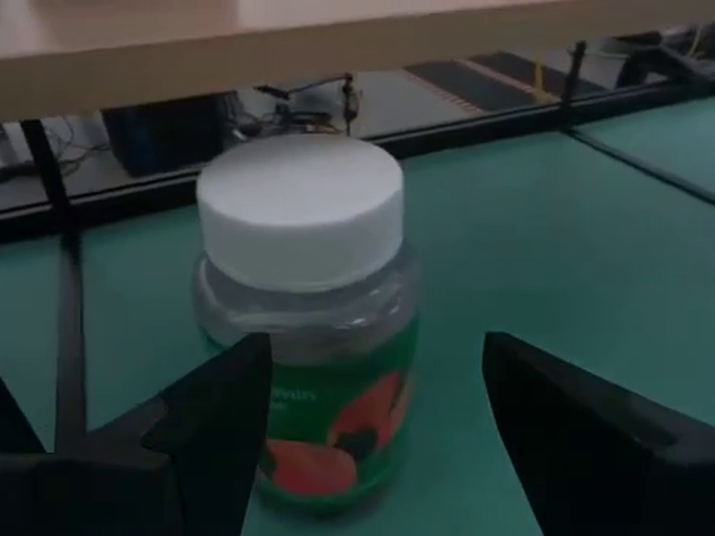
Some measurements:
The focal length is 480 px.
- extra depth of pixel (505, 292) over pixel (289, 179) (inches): 5.6
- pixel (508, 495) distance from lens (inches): 6.7
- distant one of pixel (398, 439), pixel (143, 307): pixel (143, 307)
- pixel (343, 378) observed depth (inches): 4.9
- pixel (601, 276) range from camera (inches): 10.7
